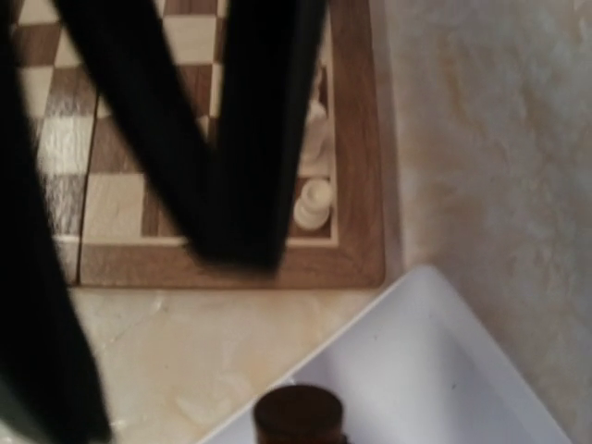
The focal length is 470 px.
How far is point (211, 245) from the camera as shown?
7.7 cm

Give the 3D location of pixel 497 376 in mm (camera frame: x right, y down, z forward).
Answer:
(108, 81, 230)

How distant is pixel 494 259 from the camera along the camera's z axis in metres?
0.247

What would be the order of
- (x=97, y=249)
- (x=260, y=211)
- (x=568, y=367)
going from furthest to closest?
(x=568, y=367)
(x=97, y=249)
(x=260, y=211)

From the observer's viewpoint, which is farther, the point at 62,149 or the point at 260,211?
the point at 62,149

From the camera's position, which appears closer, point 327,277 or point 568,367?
point 327,277

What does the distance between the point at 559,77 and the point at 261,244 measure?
0.953ft

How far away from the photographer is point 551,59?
0.281 meters

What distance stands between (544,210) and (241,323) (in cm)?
18.3

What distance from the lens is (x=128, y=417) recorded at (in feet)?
0.716

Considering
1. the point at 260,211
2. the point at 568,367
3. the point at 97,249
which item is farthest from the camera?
the point at 568,367

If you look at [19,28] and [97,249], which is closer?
[97,249]

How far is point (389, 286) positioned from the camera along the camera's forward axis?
24.1 centimetres

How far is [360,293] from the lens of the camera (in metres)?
0.238

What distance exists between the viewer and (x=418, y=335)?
9.20 inches

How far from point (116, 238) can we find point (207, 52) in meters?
0.107

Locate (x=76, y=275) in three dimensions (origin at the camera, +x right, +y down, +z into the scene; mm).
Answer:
(-100, 25, 208)

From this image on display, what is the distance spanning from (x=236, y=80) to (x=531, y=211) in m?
0.242

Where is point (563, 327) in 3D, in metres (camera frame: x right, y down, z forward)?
(0.153, 0.059, 0.241)

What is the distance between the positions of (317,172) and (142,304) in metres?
0.110

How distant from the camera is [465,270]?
0.804 feet

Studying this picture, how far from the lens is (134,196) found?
0.715 feet

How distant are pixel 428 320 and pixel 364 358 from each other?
1.52 inches
